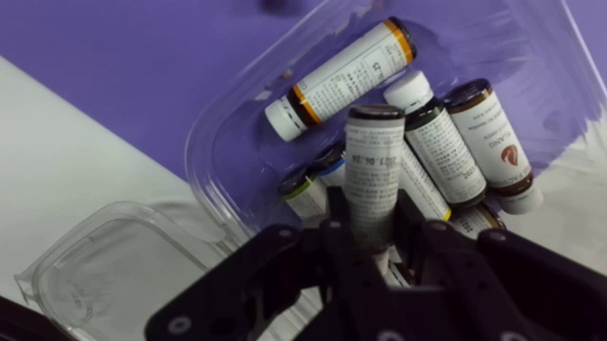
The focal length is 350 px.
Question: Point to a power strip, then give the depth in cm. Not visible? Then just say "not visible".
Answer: not visible

Question: From where the camera stands, is point (17, 200) or point (440, 244) closer?
Answer: The closer one is point (440, 244).

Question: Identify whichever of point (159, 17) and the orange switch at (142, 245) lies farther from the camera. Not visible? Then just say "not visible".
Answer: not visible

